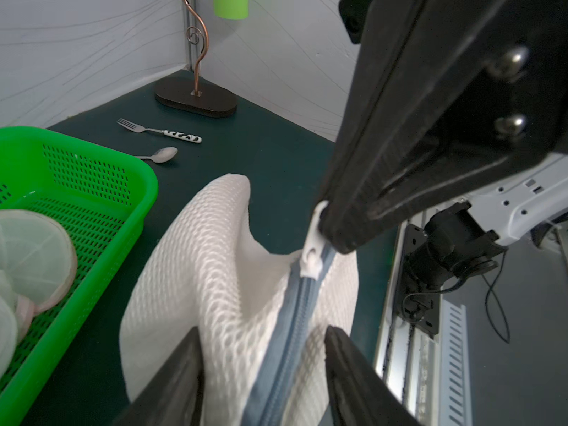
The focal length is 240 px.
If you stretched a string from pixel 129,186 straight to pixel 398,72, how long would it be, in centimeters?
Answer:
38.8
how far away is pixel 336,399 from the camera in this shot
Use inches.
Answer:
3.5
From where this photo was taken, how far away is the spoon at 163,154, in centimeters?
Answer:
46.0
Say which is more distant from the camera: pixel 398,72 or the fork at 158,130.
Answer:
fork at 158,130
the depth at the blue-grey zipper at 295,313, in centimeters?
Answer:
7.9
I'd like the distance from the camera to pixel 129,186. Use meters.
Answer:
0.346
